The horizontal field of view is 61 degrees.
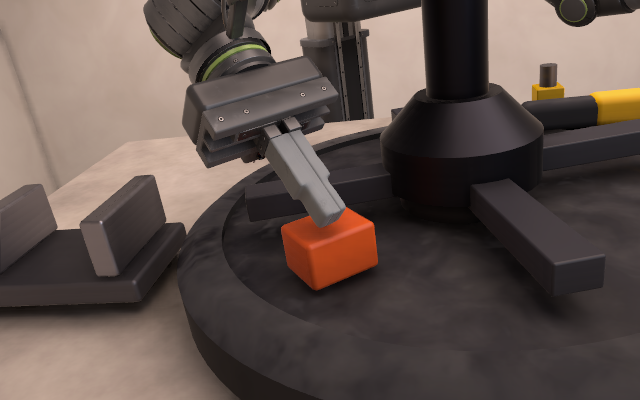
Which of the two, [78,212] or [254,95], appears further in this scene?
[78,212]

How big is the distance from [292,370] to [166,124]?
9.598ft

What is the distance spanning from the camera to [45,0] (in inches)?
113.91

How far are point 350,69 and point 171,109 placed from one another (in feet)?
6.305

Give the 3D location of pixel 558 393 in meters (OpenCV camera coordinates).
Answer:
(0.130, 0.105, 0.296)

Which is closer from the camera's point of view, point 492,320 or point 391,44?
point 492,320

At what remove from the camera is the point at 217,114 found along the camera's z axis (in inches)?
15.19

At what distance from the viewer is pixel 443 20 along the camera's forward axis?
454 millimetres

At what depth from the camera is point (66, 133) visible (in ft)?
10.515

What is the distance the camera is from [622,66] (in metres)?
2.632

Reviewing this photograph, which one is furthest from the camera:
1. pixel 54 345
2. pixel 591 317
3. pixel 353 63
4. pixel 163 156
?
pixel 353 63

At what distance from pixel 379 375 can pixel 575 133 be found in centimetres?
35.0

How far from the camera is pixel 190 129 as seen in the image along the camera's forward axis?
412mm

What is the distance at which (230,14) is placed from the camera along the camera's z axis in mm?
394

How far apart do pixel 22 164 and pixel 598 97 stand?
10.419 ft

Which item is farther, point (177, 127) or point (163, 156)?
point (177, 127)

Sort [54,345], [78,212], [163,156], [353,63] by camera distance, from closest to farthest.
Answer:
[54,345], [78,212], [163,156], [353,63]

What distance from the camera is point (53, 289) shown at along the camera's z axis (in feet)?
1.741

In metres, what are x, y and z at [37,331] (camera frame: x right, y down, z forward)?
(-0.274, 0.127, 0.526)

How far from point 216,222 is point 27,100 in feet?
10.186

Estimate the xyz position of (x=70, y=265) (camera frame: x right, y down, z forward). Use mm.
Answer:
(-259, 68, 563)

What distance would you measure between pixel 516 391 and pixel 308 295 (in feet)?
0.565

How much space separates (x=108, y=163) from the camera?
1.020 meters
